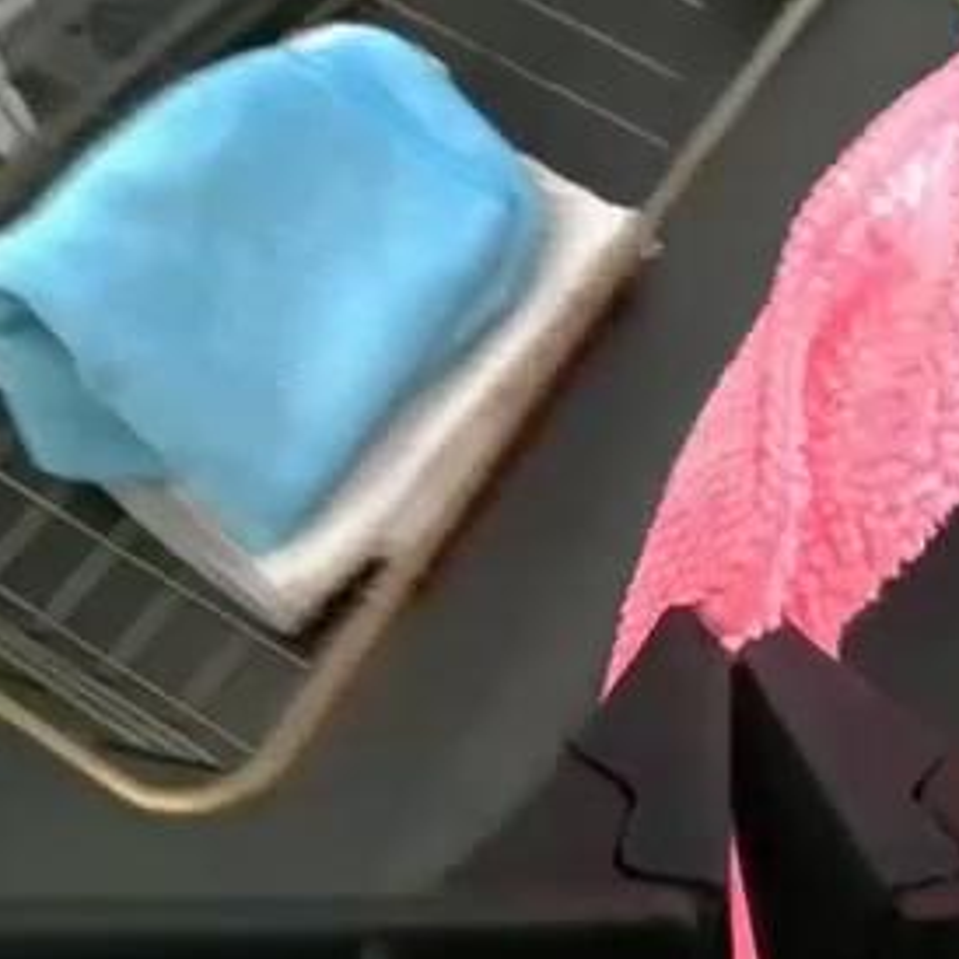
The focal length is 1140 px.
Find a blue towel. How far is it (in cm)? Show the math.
Pixel: (274, 250)
Edge pixels: (47, 471), (460, 98)
Size in pixels = sqrt((460 - 47)**2 + (471 - 98)**2) = 557 px
Physical size ~ 17.1 cm
Depth = focal length * physical size / size in pixels = 1140 * 17.1 / 557 = 35.0 cm
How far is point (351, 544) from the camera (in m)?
0.337
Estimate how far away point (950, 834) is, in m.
0.063
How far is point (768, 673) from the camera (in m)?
0.088
